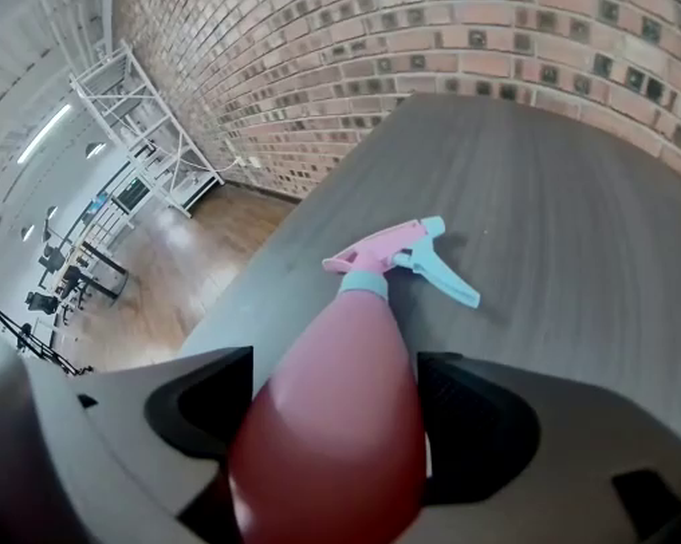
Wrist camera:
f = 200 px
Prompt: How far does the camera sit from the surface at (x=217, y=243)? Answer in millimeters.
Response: Its depth is about 1512 mm.

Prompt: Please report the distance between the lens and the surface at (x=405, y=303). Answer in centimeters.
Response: That's 14.1 cm.

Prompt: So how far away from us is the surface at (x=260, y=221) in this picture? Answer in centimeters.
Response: Depth: 148.3 cm.

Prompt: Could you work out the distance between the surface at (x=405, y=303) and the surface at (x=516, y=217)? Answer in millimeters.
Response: It comes to 132 mm.

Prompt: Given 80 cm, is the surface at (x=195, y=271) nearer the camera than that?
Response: No

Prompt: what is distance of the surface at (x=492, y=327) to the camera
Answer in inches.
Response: Close to 4.5 in.

